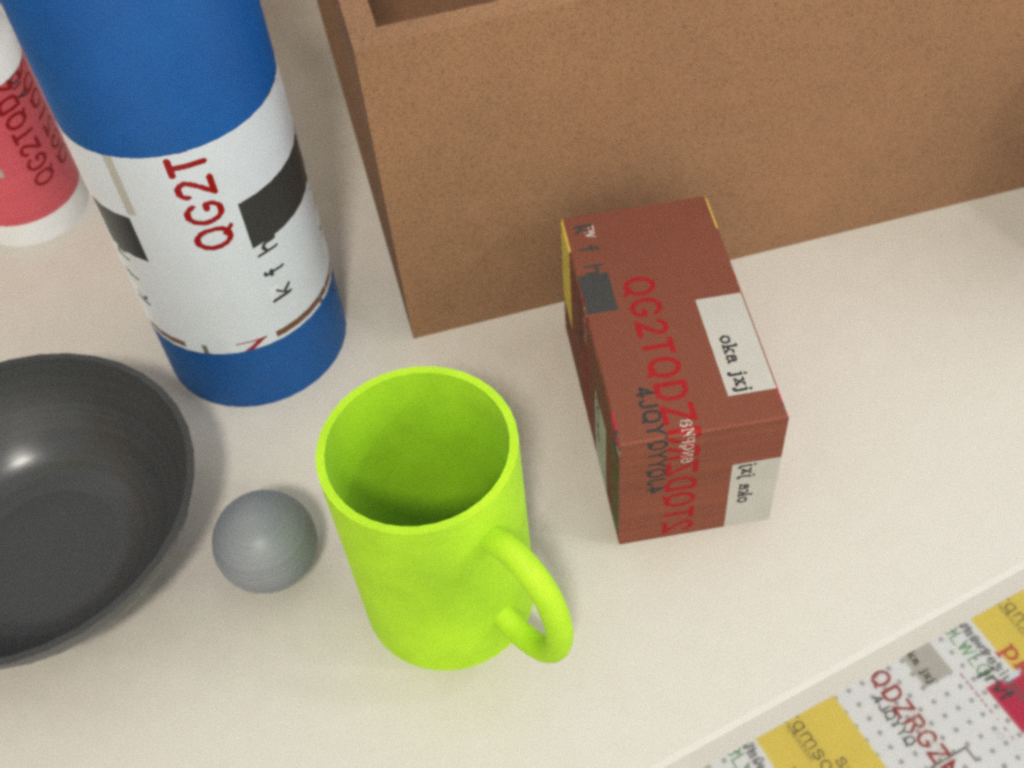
From the lens, the point at <110, 381> is about 529mm away.
A straight line from the box near <670, 371> to the ball near <264, 541> would be 174mm long.
From the lens, the point at <389, 627> is about 459mm away.
In this image, the depth of the ball near <264, 541> is roughly 473mm.
From the look of it, the mug near <433, 475> is 487mm from the camera.
The camera depth at the box near <670, 371> is 467mm.
In camera coordinates, the point at <681, 68> has a depth of 498mm.
